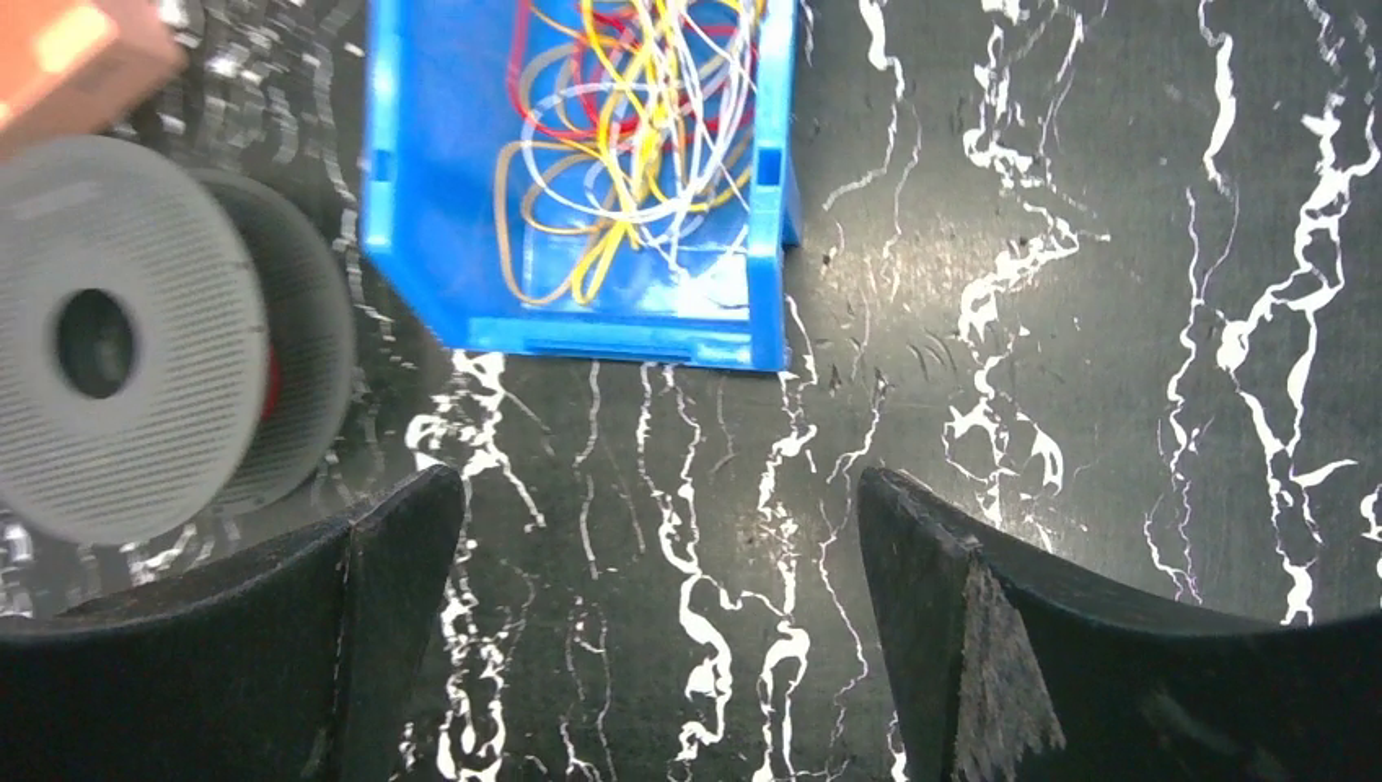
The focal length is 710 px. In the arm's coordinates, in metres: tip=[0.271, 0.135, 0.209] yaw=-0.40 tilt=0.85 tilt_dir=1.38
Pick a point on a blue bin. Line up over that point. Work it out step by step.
Blue bin: pixel (427, 163)
Where the gripper would land: (765, 416)
Error right in the image ≈ -0.121 m
Error up in the image ≈ 0.103 m
Image right, in the arm's axes = (cos(yaw), sin(yaw)) = (cos(-0.40), sin(-0.40)) = (0.921, -0.389)
Image up, in the arm's axes = (-sin(yaw), cos(yaw)) = (0.389, 0.921)
Move = error right × image right + error up × image up = -0.121 × (0.921, -0.389) + 0.103 × (0.389, 0.921) = (-0.071, 0.142) m
Goal = tip + move = (0.271, 0.135) + (-0.071, 0.142) = (0.200, 0.277) m
Distance to move = √((-0.071)² + 0.142²) = 0.159 m
Lined up to begin with (within 0.02 m)? 0.159 ≥ 0.02, so no
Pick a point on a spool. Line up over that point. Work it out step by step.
Spool: pixel (123, 342)
Where the gripper would land: (765, 416)
Error right in the image ≈ -0.316 m
Error up in the image ≈ 0.037 m
Image right, in the arm's axes = (cos(yaw), sin(yaw)) = (cos(-0.40), sin(-0.40)) = (0.921, -0.389)
Image up, in the arm's axes = (-sin(yaw), cos(yaw)) = (0.389, 0.921)
Move = error right × image right + error up × image up = -0.316 × (0.921, -0.389) + 0.037 × (0.389, 0.921) = (-0.277, 0.157) m
Goal = tip + move = (0.271, 0.135) + (-0.277, 0.157) = (-0.006, 0.292) m
Distance to move = √((-0.277)² + 0.157²) = 0.318 m
Lined up to begin with (within 0.02 m)? 0.318 ≥ 0.02, so no
